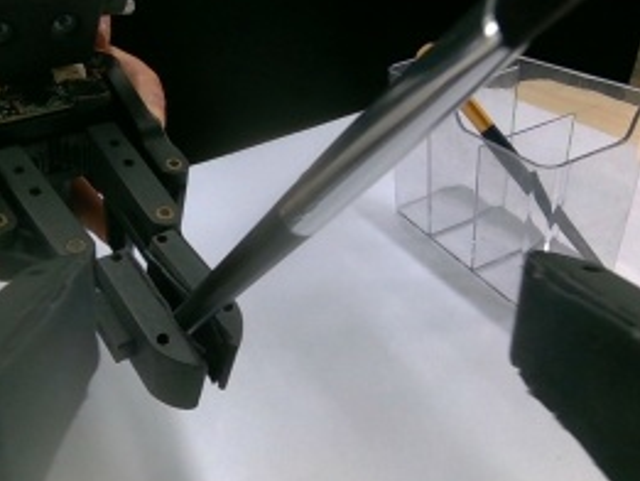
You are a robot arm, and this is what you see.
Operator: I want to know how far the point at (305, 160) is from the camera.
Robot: Depth: 0.458 m.
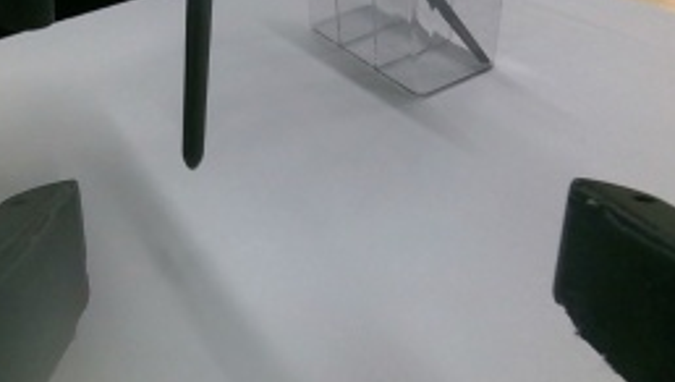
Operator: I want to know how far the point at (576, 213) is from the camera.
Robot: Depth: 0.095 m.
